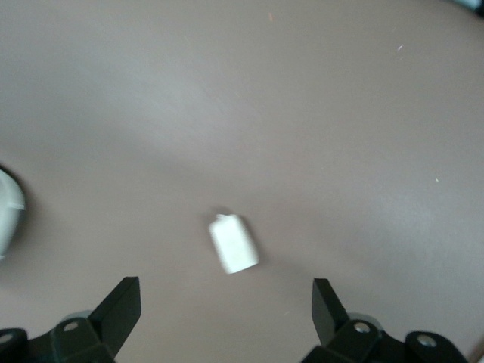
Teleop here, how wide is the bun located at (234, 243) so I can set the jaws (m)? 0.05 meters
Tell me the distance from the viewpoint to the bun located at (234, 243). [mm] 365 millimeters
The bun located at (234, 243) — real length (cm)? 7 centimeters
